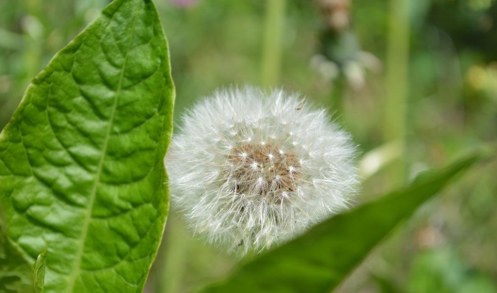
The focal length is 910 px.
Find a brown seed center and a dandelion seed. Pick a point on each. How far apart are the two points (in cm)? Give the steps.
Brown seed center: at (262, 170), depth: about 21.1 cm
Dandelion seed: at (259, 167), depth: about 21.2 cm
Difference across the image: about 0.1 cm
Depth difference = 21.2 - 21.1 = 0.1 cm
Straight-line distance = sqrt(difference across the image^2 + depth difference^2) = sqrt(0.1^2 + 0.1^2) = 0.1 cm
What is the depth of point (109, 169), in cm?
17.1
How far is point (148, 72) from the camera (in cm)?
16.7
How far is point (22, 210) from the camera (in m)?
0.168
